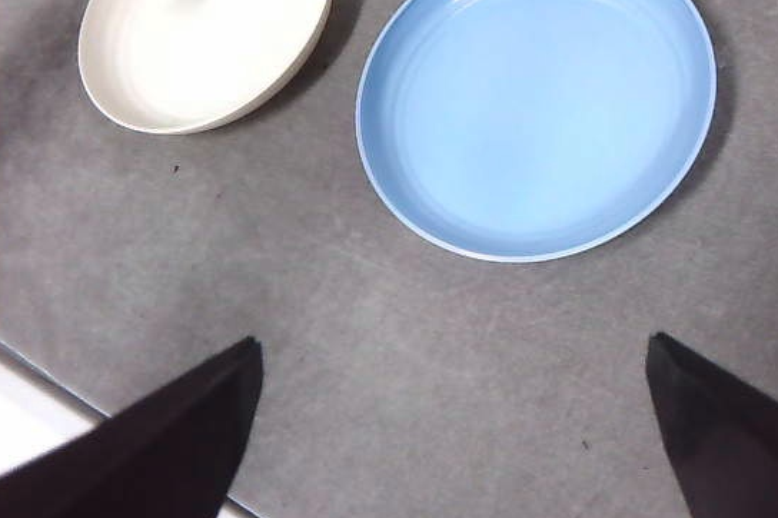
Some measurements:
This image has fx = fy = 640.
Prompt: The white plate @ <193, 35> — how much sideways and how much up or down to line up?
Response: The alignment correction needed for the white plate @ <193, 35> in the end effector's frame is 18.8 cm left and 1.5 cm up.

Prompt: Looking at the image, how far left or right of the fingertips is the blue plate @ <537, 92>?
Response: The left/right gap between the gripper fingers and the blue plate @ <537, 92> measures 4.8 cm right.

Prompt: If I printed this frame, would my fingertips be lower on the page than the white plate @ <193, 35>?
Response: Yes.

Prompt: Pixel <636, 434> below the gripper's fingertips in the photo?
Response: Yes.

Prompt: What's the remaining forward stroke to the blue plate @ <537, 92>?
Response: The axial distance from the jaws to the blue plate @ <537, 92> is 27.2 cm.

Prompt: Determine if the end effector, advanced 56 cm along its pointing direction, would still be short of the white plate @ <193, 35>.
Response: no

